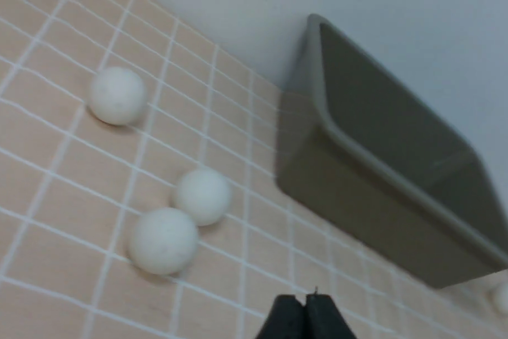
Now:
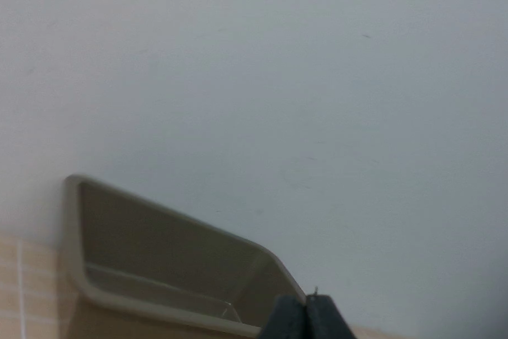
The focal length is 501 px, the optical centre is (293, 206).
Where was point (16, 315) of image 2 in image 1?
[244, 132]
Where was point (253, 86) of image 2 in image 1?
out of view
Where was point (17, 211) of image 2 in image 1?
[257, 39]
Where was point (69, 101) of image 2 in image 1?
out of view
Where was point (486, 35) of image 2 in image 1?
out of view
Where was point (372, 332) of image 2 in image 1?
out of view
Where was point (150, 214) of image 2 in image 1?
[374, 77]
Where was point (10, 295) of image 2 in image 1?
[242, 113]
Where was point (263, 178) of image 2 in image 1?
[498, 73]
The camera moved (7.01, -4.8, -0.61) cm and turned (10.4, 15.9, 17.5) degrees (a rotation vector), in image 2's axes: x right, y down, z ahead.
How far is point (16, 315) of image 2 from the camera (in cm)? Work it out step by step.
Match in image 1: (244, 132)
Lens distortion: small
Without the rotation = (244, 132) rotated by (-10.4, -15.9, -17.5) degrees = (91, 262)
Disparity in x = 91 - 16 = 75 px
Pixels from centre = 91 - 293 = -202 px
Depth = (focal length * move right - pixels from centre * move ahead) / disparity = (501 * 7.01 - (-202) * (-0.61)) / 75 = (3512.01 - 123.22) / 75 = 3388.79 / 75 = 45.2 cm
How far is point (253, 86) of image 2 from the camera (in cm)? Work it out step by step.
Match in image 1: out of view, so can't triangulate
Depth ~ 59.6 cm
